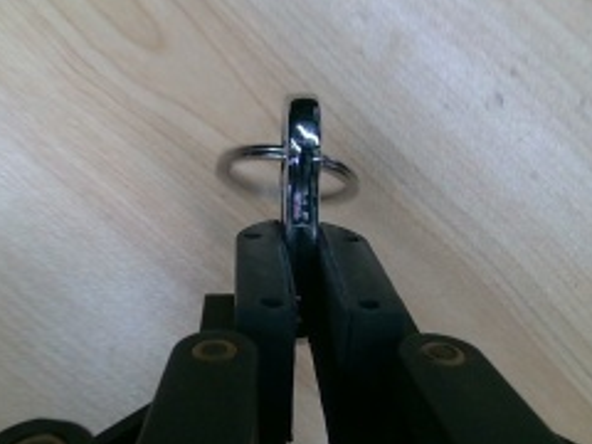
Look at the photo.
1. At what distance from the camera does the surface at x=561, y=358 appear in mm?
153
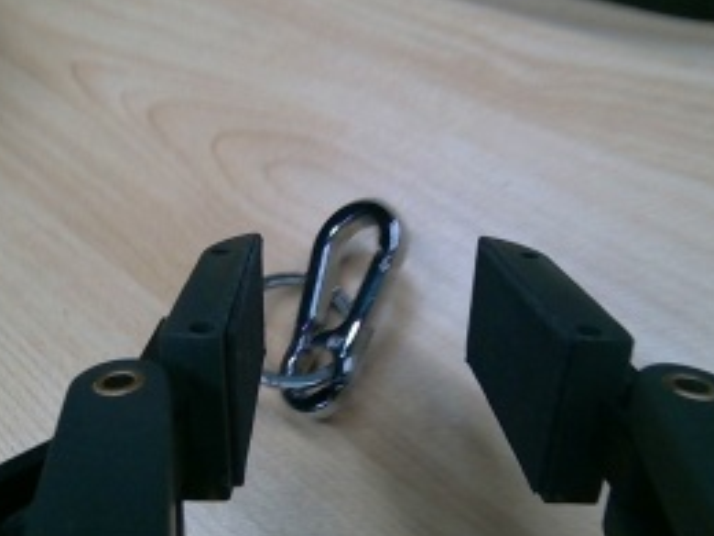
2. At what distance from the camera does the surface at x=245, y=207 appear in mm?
158
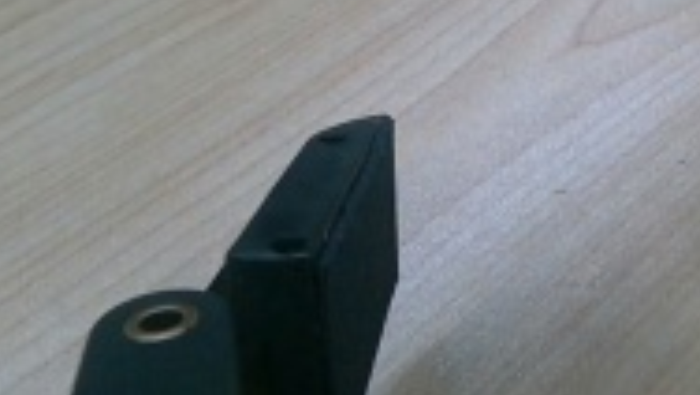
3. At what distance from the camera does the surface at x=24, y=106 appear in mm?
154
